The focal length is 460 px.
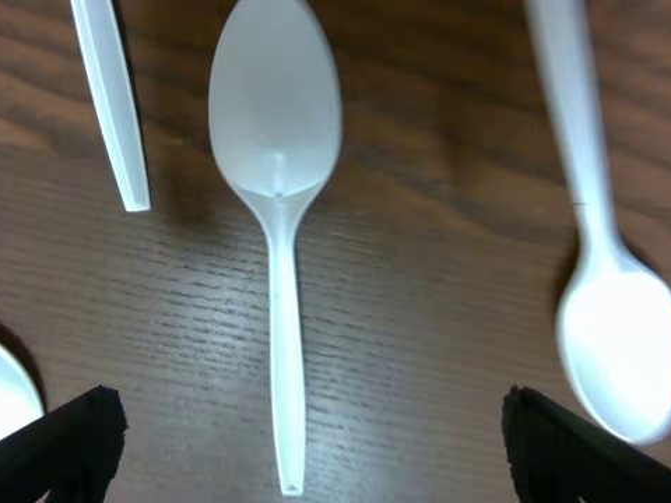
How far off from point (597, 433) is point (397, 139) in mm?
90

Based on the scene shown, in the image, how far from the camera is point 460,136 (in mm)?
137

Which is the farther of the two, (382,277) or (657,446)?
(657,446)

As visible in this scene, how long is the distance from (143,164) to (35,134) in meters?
0.03

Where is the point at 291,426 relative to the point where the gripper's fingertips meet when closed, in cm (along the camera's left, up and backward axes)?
(0.9, -2.9, -6.7)

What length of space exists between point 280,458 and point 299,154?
11.1 cm

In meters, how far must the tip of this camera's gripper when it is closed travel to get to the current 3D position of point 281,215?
0.06

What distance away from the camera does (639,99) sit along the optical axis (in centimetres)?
13.8

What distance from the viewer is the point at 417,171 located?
13.9cm

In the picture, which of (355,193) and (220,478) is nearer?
(355,193)

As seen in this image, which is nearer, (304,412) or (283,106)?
(283,106)

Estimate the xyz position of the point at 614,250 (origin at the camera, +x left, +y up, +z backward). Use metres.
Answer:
(-0.086, 0.000, -0.146)

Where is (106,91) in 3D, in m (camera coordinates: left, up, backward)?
(0.065, 0.046, -0.125)

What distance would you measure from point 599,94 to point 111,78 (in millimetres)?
141

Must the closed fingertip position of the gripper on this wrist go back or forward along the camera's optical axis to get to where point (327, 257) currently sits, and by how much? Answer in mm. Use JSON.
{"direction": "forward", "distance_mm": 50}

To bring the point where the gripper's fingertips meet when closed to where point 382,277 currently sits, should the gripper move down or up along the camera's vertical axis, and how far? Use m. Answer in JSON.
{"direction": "up", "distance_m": 0.025}

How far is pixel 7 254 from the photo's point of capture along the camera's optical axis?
13.8 centimetres

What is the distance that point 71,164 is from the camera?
131mm

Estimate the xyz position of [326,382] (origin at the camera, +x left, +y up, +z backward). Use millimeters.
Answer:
(3, -46, -159)

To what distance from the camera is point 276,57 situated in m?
0.13

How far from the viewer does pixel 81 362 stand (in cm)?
15.0

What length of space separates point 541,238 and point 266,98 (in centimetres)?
9.6

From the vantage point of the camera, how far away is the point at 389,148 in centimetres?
13.7

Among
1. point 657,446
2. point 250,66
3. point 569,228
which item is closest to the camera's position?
point 250,66

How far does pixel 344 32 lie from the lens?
126 mm

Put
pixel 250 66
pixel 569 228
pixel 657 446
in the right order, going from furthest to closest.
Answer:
pixel 657 446 → pixel 569 228 → pixel 250 66

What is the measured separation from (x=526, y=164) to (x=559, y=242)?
1.13 inches
